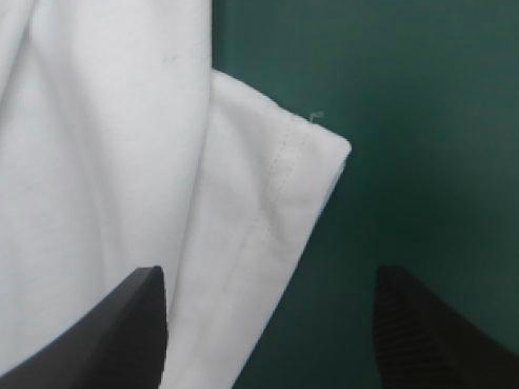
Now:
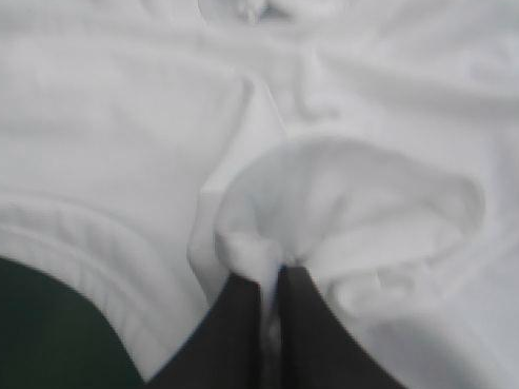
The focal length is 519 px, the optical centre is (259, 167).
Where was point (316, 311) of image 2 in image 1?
on the gripper
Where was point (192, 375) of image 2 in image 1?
on the gripper
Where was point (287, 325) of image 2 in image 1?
on the gripper
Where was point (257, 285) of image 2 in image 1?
on the gripper
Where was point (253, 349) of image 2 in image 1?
on the gripper
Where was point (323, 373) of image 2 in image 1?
on the gripper
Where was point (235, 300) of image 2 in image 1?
on the gripper
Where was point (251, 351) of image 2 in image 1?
on the gripper
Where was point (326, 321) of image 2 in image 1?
on the gripper
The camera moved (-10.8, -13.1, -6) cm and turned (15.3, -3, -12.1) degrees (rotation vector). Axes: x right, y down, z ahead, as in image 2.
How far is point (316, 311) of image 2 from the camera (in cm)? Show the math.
Same point in image 1: it moves with the camera, so can't triangulate
Depth ≈ 9.6 cm
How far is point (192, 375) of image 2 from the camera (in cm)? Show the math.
Same point in image 1: it moves with the camera, so can't triangulate
Depth ≈ 7.6 cm
